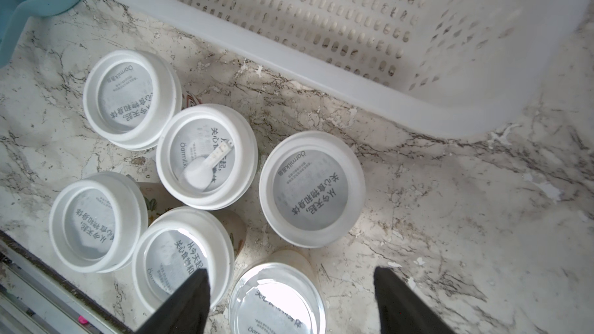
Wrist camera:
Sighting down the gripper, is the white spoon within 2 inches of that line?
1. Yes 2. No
2.
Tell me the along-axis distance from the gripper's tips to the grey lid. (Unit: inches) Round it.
1 inch.
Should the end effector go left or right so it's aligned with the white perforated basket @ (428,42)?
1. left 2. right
2.
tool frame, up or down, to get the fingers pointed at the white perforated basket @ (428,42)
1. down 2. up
2.
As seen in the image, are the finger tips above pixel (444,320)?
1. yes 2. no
1.
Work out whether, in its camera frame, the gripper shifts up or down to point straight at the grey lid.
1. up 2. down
2.
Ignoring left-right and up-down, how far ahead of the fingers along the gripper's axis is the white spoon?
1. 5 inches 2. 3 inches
2.
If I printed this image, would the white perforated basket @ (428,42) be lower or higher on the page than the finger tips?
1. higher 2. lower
1.
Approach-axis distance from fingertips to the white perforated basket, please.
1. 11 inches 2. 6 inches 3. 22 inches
2.
